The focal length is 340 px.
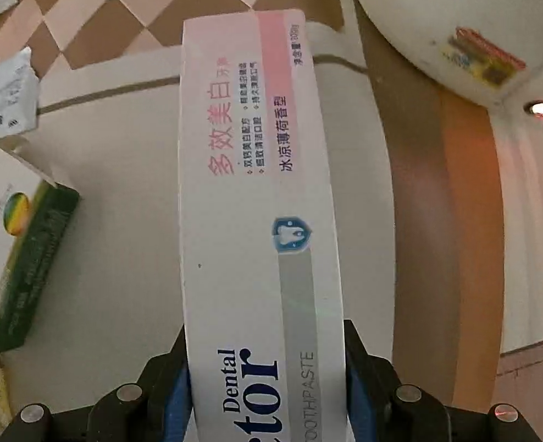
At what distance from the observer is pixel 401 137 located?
0.472 feet

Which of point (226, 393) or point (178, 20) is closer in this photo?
point (226, 393)

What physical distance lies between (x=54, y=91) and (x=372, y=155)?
19.1 centimetres

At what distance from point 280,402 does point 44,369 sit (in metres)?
0.143

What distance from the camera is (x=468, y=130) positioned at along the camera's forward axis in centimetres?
13.9

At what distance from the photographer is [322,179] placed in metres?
0.100

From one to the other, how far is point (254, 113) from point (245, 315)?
0.062m

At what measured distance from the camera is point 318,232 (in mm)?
97

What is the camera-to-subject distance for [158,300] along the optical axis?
0.144 metres

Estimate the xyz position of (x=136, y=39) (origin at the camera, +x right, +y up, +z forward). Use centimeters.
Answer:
(-8.0, 10.9, 17.1)

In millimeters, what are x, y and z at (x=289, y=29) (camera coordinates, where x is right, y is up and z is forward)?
(7, 70, 110)

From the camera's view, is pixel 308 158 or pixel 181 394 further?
pixel 308 158

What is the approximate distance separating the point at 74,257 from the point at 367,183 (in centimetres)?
14.7

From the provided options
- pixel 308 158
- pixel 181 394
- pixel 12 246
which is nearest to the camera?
pixel 181 394

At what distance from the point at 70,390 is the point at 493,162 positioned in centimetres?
24.0

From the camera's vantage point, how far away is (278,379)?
8.7cm

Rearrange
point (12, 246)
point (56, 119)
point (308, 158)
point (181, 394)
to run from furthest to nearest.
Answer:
1. point (56, 119)
2. point (12, 246)
3. point (308, 158)
4. point (181, 394)

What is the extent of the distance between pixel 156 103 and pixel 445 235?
15.3 cm

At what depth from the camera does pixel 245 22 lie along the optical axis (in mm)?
114

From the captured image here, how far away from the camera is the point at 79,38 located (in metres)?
0.177

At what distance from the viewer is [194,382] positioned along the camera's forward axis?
88mm

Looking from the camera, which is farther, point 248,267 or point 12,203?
point 12,203

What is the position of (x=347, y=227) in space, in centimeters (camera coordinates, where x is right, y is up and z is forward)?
(3.2, -0.3, 14.1)
